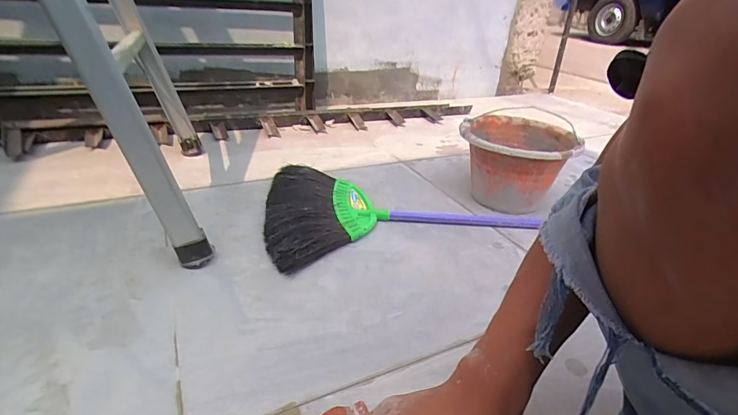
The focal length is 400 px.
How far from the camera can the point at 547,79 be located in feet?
8.13

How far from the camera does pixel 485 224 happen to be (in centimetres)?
81.2

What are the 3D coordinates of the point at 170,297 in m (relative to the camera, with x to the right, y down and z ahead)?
(-0.286, 0.131, 0.581)

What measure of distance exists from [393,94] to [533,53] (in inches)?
32.74

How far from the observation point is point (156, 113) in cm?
109.1

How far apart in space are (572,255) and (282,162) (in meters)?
0.90

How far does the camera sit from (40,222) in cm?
72.8

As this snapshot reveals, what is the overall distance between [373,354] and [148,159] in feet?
1.34

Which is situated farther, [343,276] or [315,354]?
[343,276]

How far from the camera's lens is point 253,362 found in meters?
0.49

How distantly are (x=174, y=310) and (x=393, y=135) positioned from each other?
35.67 inches

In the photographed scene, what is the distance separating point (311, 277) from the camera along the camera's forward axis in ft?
2.11

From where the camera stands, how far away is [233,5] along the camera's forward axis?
1.13m

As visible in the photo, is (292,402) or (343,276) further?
(343,276)

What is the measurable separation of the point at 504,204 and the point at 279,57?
85.4 centimetres

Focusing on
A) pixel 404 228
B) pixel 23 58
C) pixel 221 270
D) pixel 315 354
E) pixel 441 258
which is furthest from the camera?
pixel 23 58

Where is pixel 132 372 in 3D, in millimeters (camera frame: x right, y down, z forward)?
(-277, 193, 471)

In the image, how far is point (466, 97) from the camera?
6.075 ft

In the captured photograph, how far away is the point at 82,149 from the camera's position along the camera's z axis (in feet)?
3.25

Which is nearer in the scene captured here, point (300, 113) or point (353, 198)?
point (353, 198)

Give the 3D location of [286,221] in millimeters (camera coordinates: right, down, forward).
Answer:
(-147, 25, 718)

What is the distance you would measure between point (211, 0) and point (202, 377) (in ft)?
3.34

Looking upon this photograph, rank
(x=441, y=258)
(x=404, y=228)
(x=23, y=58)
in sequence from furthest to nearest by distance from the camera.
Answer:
(x=23, y=58)
(x=404, y=228)
(x=441, y=258)
